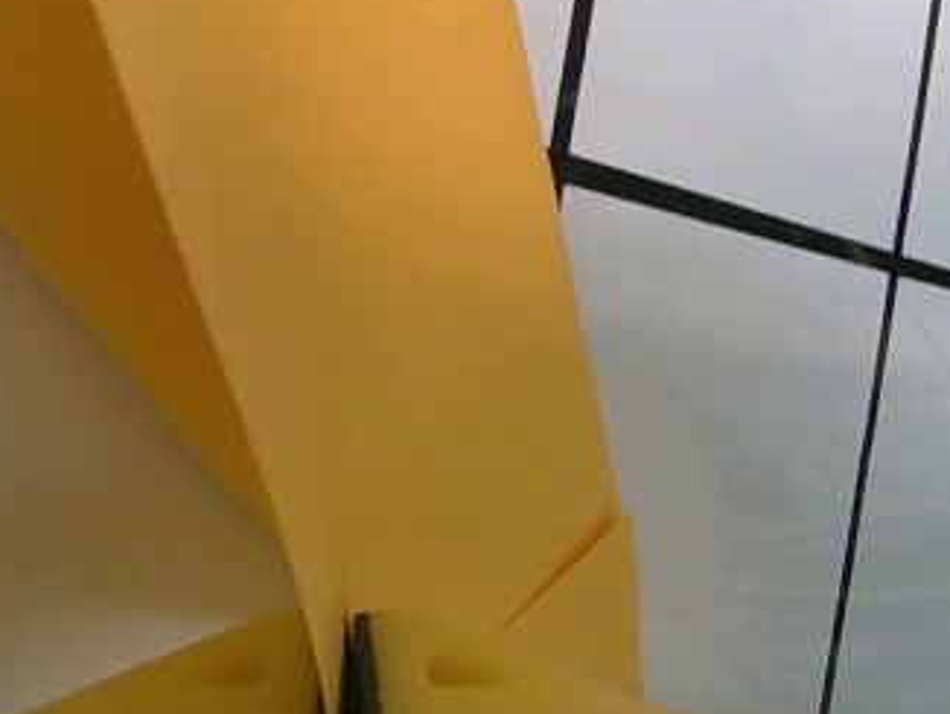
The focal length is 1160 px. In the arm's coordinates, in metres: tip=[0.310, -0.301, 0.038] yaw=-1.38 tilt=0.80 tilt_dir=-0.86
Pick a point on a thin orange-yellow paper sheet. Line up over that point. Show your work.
Thin orange-yellow paper sheet: pixel (196, 18)
Where the gripper would land: (158, 562)
Gap right in the image ≈ 0.000 m
Gap up in the image ≈ 0.053 m
Image right, in the arm's axes = (cos(yaw), sin(yaw)) = (cos(-1.38), sin(-1.38)) = (0.190, -0.982)
Image up, in the arm's axes = (-sin(yaw), cos(yaw)) = (0.982, 0.190)
Move = gap right × image right + gap up × image up = 0.000 × (0.190, -0.982) + 0.053 × (0.982, 0.190) = (0.052, 0.010) m
New position = tip + move = (0.310, -0.301) + (0.052, 0.010) = (0.362, -0.291) m
Length of the move = √(0.052² + 0.010²) = 0.053 m
Lined up to begin with (within 0.02 m)? 0.053 ≥ 0.02, so no
